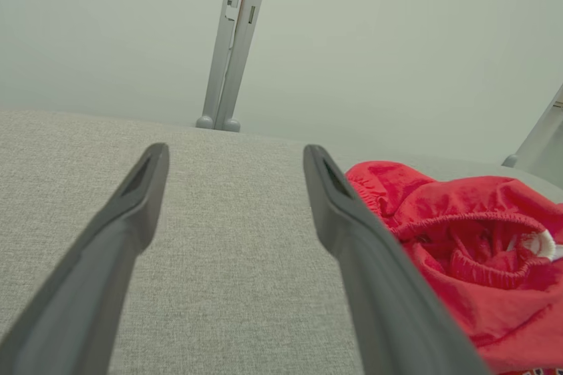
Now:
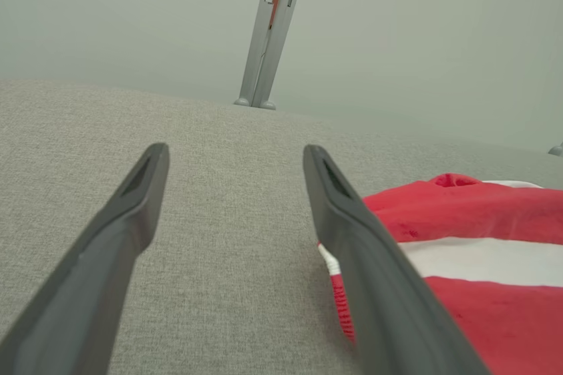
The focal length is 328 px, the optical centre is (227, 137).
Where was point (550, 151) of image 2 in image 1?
[504, 161]
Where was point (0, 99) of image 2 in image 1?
out of view
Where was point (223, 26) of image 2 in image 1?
[183, 43]
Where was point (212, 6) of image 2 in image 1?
[170, 22]
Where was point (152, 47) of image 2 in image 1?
[108, 64]
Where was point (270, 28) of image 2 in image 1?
[231, 45]
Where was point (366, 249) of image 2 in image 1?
on the gripper
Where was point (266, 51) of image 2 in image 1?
[228, 67]
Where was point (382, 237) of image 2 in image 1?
on the gripper
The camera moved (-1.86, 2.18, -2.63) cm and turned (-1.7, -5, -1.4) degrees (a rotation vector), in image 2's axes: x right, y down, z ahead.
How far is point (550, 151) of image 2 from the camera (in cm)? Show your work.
Same point in image 1: (504, 161)
Lens distortion: too large to triangulate
Estimated depth: about 97.9 cm
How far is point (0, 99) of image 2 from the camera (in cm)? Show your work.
Same point in image 1: out of view, so can't triangulate
Estimated depth: about 36.8 cm
